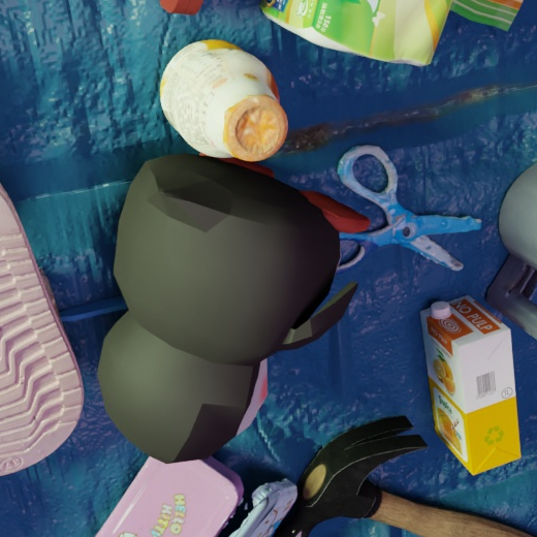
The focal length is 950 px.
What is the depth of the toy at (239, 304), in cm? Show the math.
Edge pixels: (191, 155), (191, 461)
Real size ≈ 18.2 cm
Size in pixels = 461 − 155 = 306 px
Distance = focal length × real size / size in pixels = 950 × 18.2 / 306 = 56.5 cm
